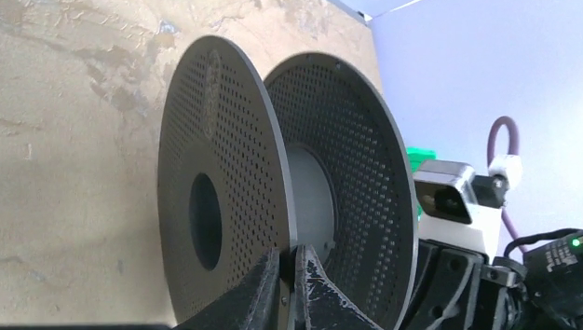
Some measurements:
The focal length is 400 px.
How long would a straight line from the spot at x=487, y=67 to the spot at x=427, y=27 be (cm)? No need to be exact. About 15 cm.
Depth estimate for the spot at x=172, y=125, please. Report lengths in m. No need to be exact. About 0.23 m.
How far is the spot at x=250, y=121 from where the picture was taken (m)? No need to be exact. About 0.16 m.
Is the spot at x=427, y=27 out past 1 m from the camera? No.
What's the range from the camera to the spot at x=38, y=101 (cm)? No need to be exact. About 26 cm.
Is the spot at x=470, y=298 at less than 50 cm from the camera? Yes.
